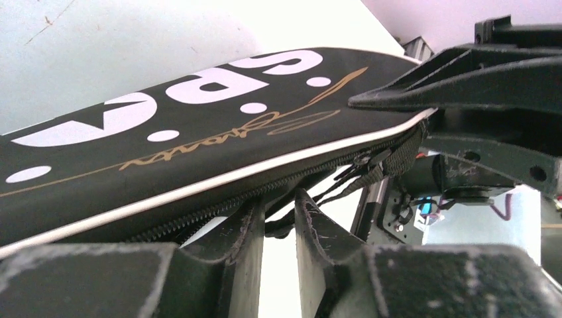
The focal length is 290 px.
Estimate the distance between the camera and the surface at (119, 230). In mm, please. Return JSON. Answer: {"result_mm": 103}
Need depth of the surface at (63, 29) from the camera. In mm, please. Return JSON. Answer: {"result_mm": 250}
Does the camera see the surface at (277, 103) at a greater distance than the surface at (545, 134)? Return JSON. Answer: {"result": true}
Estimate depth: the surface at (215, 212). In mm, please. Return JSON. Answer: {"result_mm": 116}
